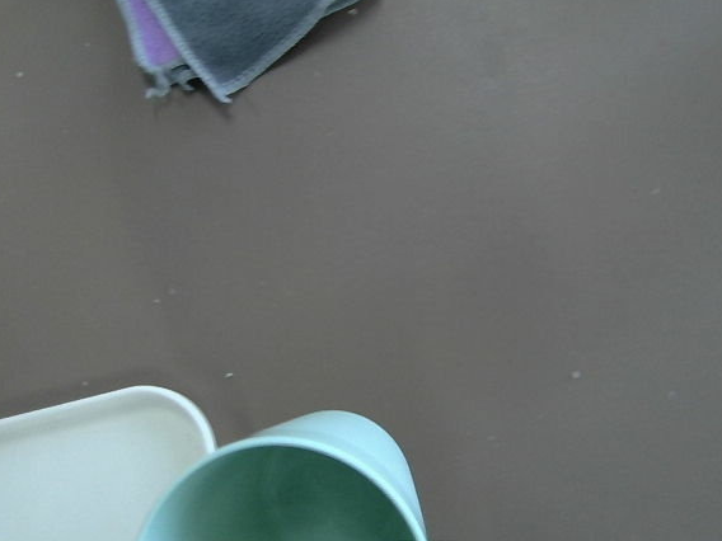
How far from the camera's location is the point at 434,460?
0.897 ft

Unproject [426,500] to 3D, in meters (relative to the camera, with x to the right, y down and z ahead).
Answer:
(0.030, 0.106, 0.272)

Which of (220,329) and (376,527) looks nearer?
(376,527)

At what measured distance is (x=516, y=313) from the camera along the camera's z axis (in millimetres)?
273

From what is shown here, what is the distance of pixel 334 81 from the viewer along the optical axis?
0.297 meters

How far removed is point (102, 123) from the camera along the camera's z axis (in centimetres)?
31.4

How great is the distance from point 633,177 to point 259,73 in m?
0.191

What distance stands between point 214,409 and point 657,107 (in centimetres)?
25.7

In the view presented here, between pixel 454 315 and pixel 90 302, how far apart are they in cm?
18.5

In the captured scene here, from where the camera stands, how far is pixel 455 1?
291mm

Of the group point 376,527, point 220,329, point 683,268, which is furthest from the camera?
point 220,329

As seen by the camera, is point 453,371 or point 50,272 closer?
point 453,371

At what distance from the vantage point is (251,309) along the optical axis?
29.3cm

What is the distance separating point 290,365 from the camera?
288 millimetres

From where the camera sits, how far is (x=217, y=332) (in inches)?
11.59

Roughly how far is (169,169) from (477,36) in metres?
0.170

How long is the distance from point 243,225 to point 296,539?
147mm

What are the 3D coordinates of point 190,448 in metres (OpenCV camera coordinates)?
(-0.083, 0.086, 0.289)

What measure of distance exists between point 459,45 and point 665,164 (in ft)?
0.373

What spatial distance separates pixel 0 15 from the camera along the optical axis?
1.082 ft

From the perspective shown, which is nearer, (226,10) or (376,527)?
(376,527)

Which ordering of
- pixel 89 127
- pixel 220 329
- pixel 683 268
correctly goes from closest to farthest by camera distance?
pixel 683 268 < pixel 220 329 < pixel 89 127

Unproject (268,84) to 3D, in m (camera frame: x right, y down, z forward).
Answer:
(-0.047, -0.096, 0.302)
